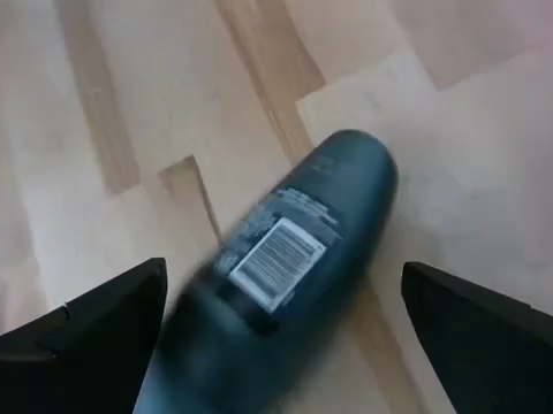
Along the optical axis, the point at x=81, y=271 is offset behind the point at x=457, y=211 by 32 millimetres.
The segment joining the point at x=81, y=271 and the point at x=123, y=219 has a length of 30 millimetres.
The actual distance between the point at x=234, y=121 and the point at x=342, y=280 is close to 75 millimetres.
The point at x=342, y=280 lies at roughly 101 millimetres from the camera.
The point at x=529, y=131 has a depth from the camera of 116 millimetres.
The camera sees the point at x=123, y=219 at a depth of 149 millimetres.
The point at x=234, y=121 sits 143 millimetres from the camera.
